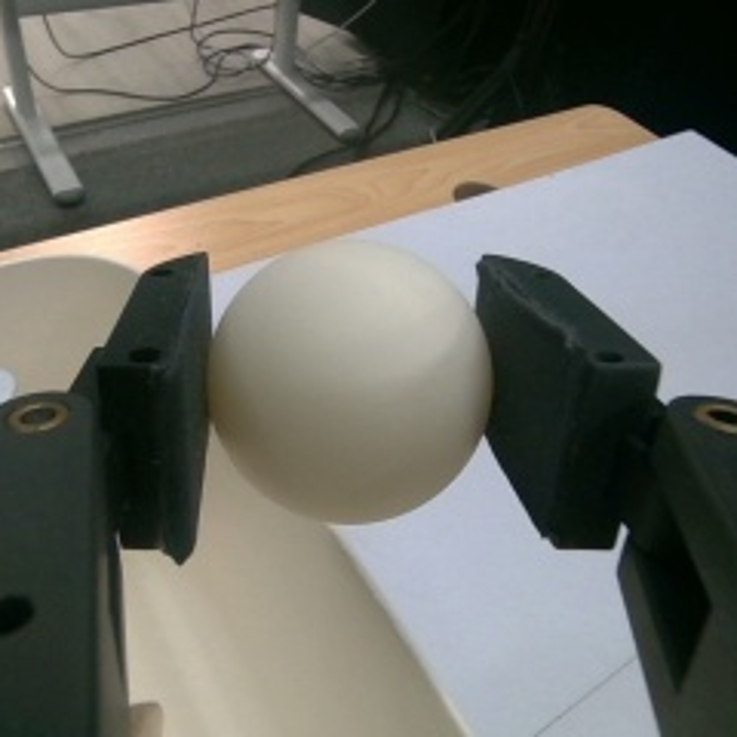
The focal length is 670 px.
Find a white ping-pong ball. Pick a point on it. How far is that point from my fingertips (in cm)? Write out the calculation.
Where the fingertips would meet: at (329, 338), depth ≈ 10.8 cm
White ping-pong ball: at (348, 388), depth ≈ 9.8 cm
Forward = object depth − fingertip depth = 9.8 − 10.8 = -1.0 cm
Right of the fingertips ≈ 0.2 cm
Down from the fingertips ≈ 0.8 cm
Total distance = √(forward² + right² + down²) = √((-1.0)² + 0.2² + 0.8²) = 1.3 cm
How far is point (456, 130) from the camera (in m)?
1.669
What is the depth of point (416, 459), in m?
0.100
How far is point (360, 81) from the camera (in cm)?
214.9
